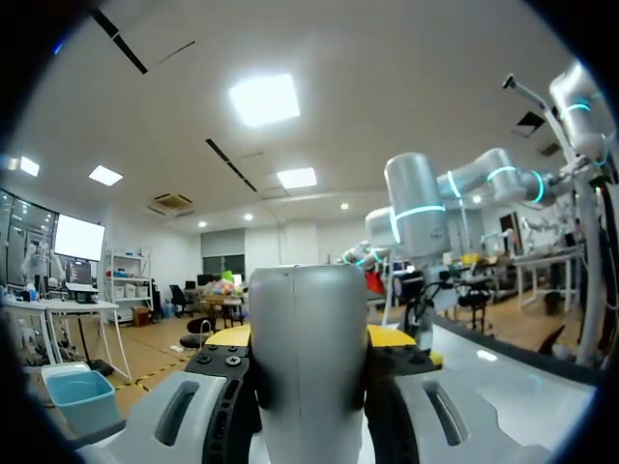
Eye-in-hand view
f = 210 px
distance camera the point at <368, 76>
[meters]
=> approx. 1.432 meters
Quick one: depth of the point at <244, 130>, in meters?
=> approx. 2.051 meters
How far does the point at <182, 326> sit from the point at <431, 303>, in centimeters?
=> approx. 447.9 centimeters
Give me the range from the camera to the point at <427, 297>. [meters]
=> approx. 0.276 meters
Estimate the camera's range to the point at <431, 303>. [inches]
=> approx. 10.5 inches
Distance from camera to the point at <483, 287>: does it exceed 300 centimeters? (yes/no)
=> no
